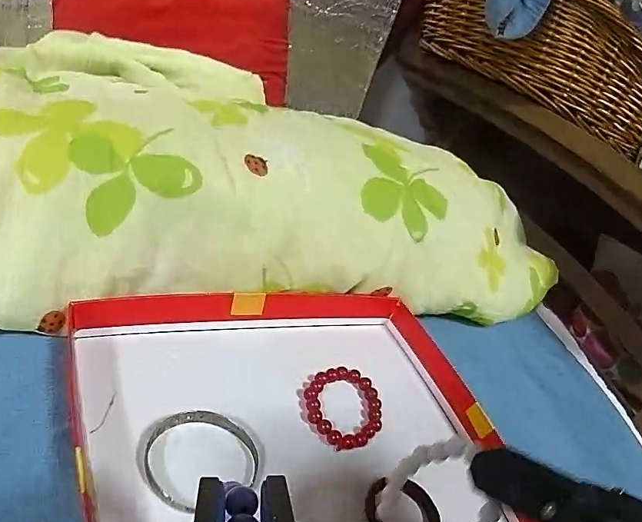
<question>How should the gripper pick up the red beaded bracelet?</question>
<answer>Pinch the beads gently</answer>
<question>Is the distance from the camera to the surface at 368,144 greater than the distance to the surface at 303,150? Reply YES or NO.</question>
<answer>YES</answer>
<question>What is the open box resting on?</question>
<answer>It is resting on a surface covered with blue cloth.</answer>
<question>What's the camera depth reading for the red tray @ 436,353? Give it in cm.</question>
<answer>36.3 cm</answer>
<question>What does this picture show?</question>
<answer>A gripper holds dark round beads over a shallow white box with a red rim that has several bracelets in it, with a light green leaf-patterned cloth bundle behind it.</answer>
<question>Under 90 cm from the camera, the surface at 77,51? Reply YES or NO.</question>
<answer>YES</answer>
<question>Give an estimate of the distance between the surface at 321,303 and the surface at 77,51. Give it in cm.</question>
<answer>49.9 cm</answer>
